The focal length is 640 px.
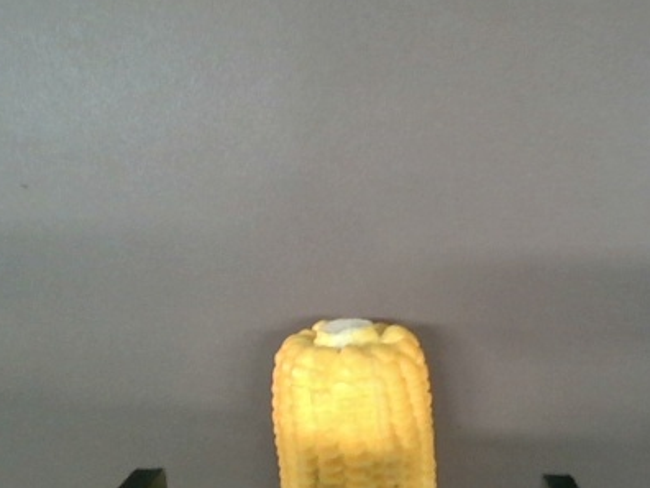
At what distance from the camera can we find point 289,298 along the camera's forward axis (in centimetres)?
23.1

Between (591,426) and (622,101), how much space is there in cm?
11.5

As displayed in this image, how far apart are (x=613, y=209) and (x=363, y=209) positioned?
0.283 ft

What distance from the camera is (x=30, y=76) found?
23.8 centimetres

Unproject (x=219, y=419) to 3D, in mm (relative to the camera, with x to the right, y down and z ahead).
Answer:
(-39, 65, 241)

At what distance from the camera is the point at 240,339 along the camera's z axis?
23.6cm

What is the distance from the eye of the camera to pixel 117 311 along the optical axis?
0.242 m

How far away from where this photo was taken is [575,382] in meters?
0.217

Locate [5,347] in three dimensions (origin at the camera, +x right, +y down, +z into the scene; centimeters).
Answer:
(-11.9, 3.9, 25.1)

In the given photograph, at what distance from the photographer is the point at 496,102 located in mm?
211

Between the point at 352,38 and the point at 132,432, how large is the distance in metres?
0.165

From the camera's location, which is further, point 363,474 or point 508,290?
point 508,290

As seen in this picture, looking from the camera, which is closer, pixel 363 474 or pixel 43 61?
pixel 363 474

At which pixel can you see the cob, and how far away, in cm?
[357,485], 18.9 cm

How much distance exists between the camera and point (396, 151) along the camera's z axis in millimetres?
219

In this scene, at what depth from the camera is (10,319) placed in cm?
25.0

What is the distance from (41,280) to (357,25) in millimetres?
147
